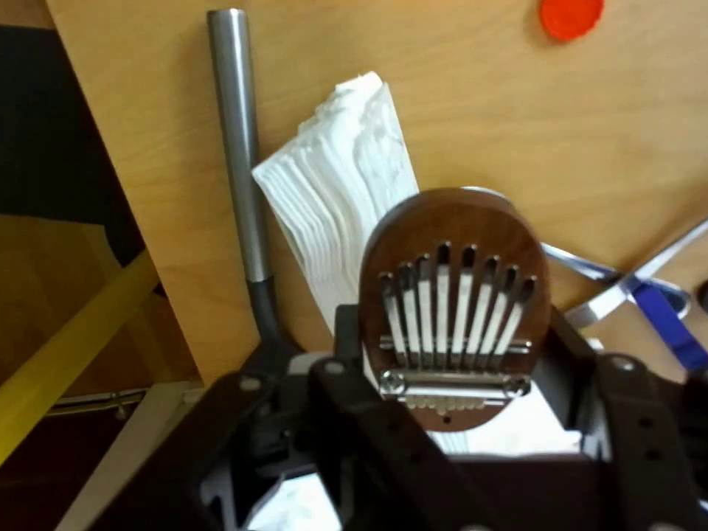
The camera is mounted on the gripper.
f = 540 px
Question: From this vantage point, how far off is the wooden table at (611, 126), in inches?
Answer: I'd estimate 12.6 in.

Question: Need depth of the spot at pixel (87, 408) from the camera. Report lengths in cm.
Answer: Approximately 139.4 cm.

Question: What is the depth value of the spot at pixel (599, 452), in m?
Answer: The camera is 0.101 m from the spot at pixel (599, 452).

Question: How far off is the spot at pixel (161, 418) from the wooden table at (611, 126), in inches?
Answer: Roughly 45.7 in.

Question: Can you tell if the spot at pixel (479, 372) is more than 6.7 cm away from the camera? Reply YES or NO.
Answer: YES

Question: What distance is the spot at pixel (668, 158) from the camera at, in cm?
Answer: Depth: 32.5 cm.

